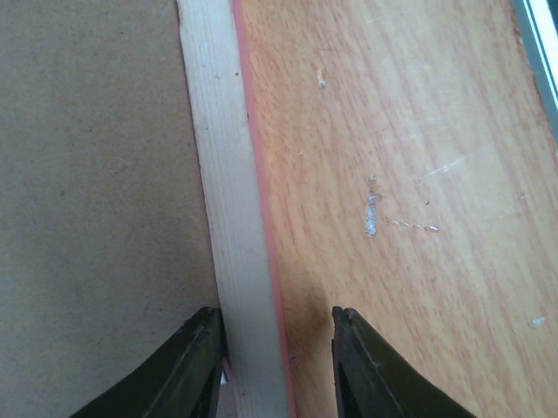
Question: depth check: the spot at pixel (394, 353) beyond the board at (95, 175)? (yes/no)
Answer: No

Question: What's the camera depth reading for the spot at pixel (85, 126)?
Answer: Approximately 10.7 centimetres

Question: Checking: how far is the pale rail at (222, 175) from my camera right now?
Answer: Approximately 10.4 centimetres

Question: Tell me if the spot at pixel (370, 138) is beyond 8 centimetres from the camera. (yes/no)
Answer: Yes

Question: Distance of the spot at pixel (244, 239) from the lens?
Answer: Approximately 10.5 centimetres

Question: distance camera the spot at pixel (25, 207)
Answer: Approximately 10.7 centimetres

